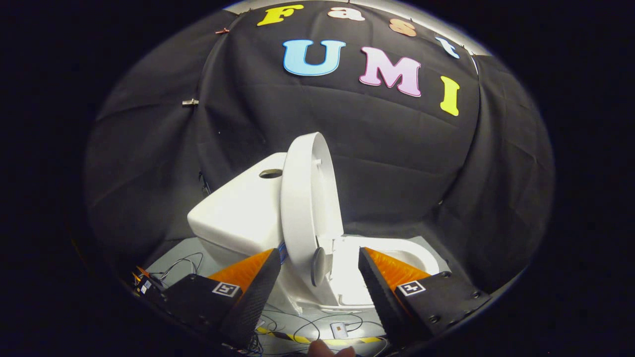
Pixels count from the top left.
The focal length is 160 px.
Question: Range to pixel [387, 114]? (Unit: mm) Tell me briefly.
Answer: Pixel [387, 114] appears at a camera distance of 720 millimetres.

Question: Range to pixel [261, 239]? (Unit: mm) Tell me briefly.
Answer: Pixel [261, 239] appears at a camera distance of 146 millimetres.

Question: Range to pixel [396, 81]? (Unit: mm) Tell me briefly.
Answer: Pixel [396, 81] appears at a camera distance of 621 millimetres.

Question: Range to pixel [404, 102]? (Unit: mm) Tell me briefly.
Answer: Pixel [404, 102] appears at a camera distance of 676 millimetres.

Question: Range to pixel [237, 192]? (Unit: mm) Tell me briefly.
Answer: Pixel [237, 192] appears at a camera distance of 222 millimetres.

